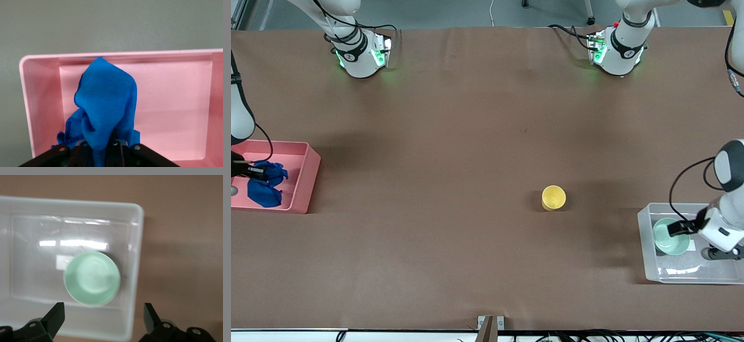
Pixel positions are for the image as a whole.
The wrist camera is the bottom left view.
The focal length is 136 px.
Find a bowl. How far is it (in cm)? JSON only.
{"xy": [92, 279], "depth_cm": 32.7}
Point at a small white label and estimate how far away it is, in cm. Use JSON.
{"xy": [64, 262], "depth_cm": 32.6}
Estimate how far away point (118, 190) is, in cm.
30.7
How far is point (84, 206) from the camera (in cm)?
23.2
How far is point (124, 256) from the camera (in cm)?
31.7
